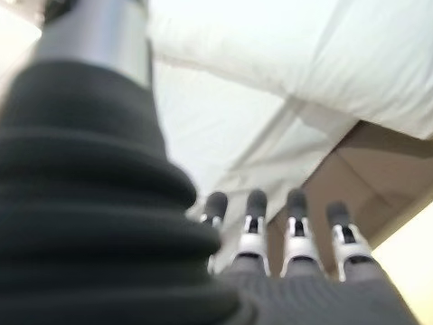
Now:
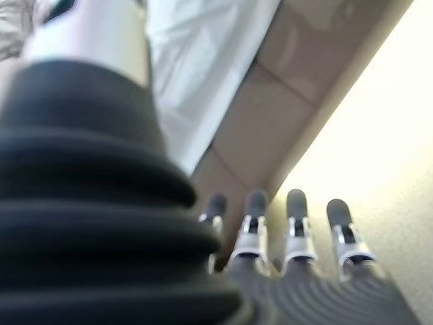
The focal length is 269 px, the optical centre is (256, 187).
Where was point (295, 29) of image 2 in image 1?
[311, 210]
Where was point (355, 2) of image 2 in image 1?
[361, 211]
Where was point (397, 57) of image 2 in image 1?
[400, 248]
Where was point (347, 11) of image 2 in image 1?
[353, 215]
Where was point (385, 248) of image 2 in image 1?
out of view
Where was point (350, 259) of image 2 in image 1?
on the gripper
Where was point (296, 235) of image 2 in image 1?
on the gripper
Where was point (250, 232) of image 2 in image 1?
on the gripper
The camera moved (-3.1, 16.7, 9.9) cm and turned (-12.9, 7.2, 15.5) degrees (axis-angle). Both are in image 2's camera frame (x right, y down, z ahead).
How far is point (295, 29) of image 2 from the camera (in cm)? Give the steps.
Match in image 1: (311, 210)
Lens distortion: small
Without the rotation = (311, 210) rotated by (12.9, -7.2, -15.5) degrees = (273, 139)
Disparity in y = 139 - 29 = 110 px
Pixels from centre = 139 - 187 = -48 px
Depth = (focal length · move down - pixels from centre · move ahead) / disparity = (269 · 16.7 - (-48) · 9.9) / 110 = (4492.3 - (-475.2)) / 110 = 4967.5 / 110 = 45.2 cm
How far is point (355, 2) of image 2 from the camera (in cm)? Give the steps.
Match in image 1: (361, 211)
Lens distortion: small
Without the rotation = (361, 211) rotated by (12.9, -7.2, -15.5) degrees = (320, 127)
Disparity in y = 127 - 2 = 125 px
Pixels from centre = 127 - 187 = -60 px
Depth = (focal length · move down - pixels from centre · move ahead) / disparity = (269 · 16.7 - (-60) · 9.9) / 125 = (4492.3 - (-594)) / 125 = 5086.3 / 125 = 40.7 cm
